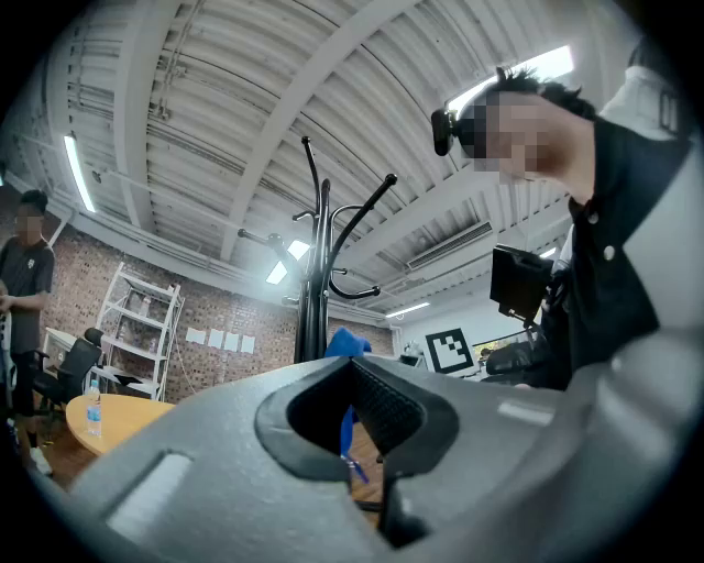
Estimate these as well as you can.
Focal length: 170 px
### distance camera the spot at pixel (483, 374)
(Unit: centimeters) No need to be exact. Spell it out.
Two hundred one centimetres

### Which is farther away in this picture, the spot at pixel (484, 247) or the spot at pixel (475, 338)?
The spot at pixel (475, 338)

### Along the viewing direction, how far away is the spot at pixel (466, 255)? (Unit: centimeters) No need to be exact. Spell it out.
Two hundred forty-nine centimetres

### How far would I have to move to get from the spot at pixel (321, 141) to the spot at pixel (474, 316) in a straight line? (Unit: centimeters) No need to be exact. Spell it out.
Four hundred seventy-eight centimetres

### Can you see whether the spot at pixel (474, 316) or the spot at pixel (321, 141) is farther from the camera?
The spot at pixel (474, 316)

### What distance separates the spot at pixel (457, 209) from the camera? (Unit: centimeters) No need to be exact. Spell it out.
Two hundred six centimetres

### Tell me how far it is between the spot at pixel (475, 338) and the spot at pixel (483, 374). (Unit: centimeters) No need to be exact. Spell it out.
One hundred eighty-five centimetres

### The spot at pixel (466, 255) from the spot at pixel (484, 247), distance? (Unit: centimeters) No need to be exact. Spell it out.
Thirty-two centimetres

